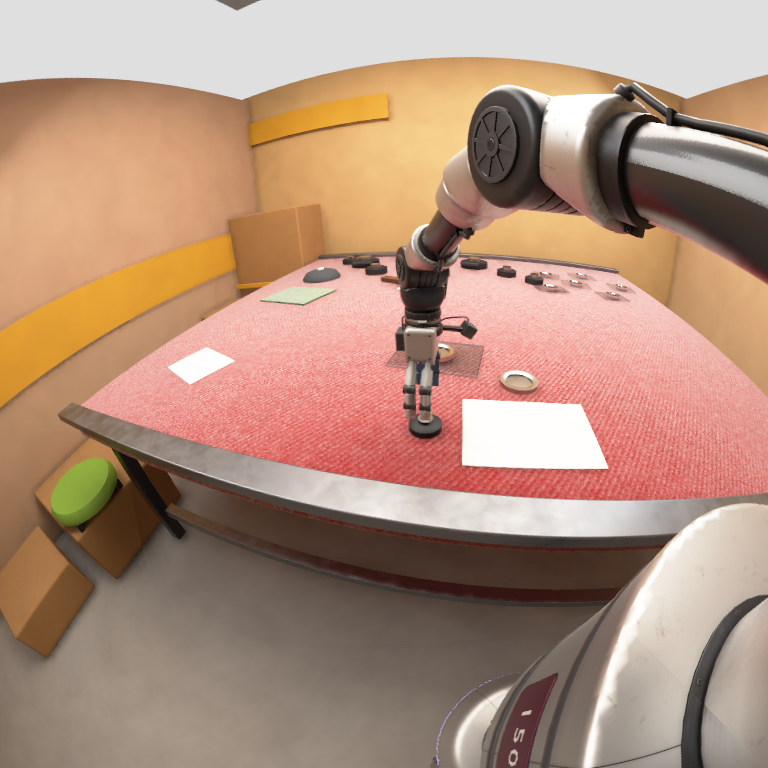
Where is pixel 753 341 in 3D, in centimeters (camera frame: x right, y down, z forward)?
(228.0, -26.2, 110.9)

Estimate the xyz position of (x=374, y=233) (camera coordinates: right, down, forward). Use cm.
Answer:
(-8.2, -129.7, 266.1)

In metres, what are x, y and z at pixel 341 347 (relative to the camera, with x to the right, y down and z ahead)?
(-0.138, -0.119, 1.068)

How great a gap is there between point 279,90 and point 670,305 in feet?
13.237

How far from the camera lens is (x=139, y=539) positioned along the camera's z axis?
1.151 metres

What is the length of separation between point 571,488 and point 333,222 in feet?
9.272

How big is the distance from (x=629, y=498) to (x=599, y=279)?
76.98 inches

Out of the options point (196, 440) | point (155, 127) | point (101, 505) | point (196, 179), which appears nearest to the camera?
point (196, 440)

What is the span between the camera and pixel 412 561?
1.168m

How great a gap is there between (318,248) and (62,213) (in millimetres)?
2035

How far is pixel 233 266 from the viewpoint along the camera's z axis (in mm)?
2560

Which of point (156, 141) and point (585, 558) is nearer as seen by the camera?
point (585, 558)

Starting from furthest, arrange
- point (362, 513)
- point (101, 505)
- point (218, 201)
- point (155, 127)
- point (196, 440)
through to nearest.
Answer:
point (218, 201) → point (155, 127) → point (101, 505) → point (196, 440) → point (362, 513)

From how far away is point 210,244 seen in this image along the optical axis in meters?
2.237

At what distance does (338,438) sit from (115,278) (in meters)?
1.873

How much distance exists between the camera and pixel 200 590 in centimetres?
102.5

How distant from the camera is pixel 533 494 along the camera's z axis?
1.682 feet

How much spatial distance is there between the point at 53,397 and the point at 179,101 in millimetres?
2201

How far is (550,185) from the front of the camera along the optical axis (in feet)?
0.521

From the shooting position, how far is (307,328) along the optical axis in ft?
4.074

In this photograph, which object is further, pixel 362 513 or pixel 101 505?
pixel 101 505

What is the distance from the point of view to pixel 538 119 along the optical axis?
0.461 feet

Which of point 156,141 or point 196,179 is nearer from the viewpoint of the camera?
point 156,141
